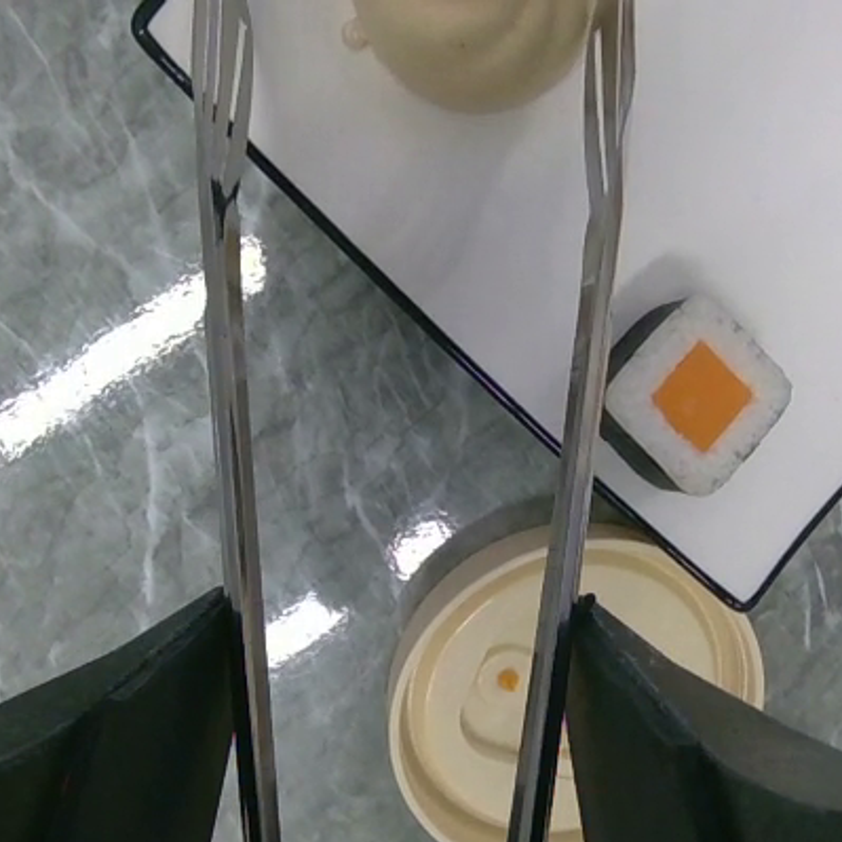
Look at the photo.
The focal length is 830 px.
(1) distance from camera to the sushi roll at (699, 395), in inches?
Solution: 8.1in
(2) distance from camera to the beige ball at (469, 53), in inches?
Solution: 6.8in
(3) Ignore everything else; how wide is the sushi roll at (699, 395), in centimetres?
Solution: 4.4cm
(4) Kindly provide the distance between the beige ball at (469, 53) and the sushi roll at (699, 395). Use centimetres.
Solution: 9.6cm
